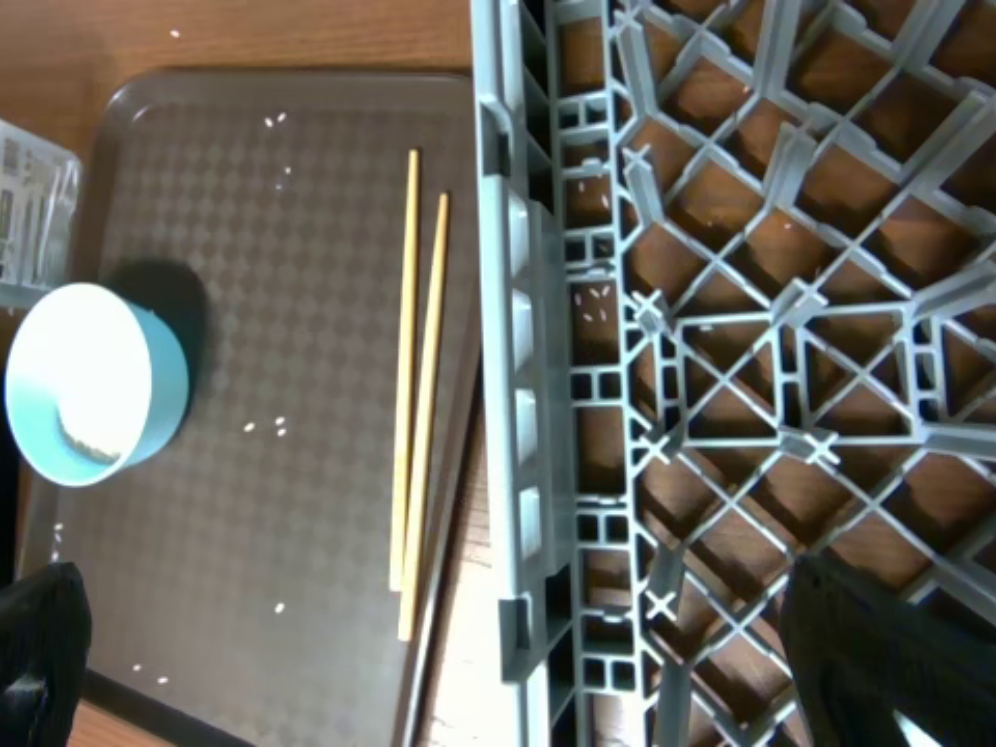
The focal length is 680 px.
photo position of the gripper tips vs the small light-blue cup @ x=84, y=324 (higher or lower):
lower
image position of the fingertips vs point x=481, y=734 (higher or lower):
higher
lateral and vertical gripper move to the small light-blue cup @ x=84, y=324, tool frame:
22.9cm to the left and 8.0cm down
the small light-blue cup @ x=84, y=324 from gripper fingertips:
40.7cm
